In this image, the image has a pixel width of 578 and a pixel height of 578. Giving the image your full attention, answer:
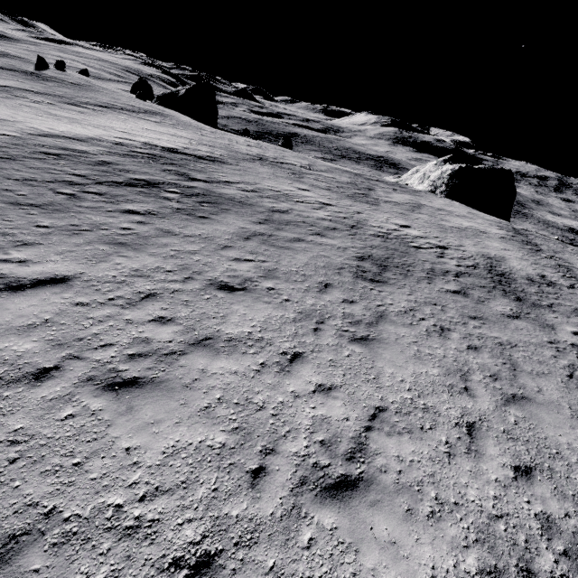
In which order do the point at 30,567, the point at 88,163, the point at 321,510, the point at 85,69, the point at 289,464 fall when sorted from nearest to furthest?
the point at 30,567
the point at 321,510
the point at 289,464
the point at 88,163
the point at 85,69

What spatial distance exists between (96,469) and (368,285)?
958 cm

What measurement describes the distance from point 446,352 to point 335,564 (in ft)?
21.4

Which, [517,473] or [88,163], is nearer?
[517,473]

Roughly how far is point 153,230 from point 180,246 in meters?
1.41

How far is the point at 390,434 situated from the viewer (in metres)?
5.72

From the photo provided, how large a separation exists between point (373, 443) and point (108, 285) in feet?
23.9

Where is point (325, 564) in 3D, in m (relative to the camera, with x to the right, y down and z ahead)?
(0.48, 3.61, 3.80)

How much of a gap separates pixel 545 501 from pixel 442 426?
6.32ft

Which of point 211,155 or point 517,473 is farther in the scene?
point 211,155

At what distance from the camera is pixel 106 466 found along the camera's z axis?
4.15 meters

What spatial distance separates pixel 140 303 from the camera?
23.8ft

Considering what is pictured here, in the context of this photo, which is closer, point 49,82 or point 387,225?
point 387,225

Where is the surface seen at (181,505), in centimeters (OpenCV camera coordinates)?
(-147, 297, 397)

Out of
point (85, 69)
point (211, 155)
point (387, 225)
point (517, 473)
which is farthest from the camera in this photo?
point (85, 69)

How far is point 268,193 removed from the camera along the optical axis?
18781 millimetres

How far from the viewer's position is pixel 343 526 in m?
4.20

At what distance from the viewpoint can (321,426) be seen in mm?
5516

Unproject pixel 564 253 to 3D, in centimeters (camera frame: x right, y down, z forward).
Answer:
(2303, -298, 2412)

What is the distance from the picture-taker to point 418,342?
8711 mm

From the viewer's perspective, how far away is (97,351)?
5766 mm

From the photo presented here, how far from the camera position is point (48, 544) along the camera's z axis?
3.37 meters

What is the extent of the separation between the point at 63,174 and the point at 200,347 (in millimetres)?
12396
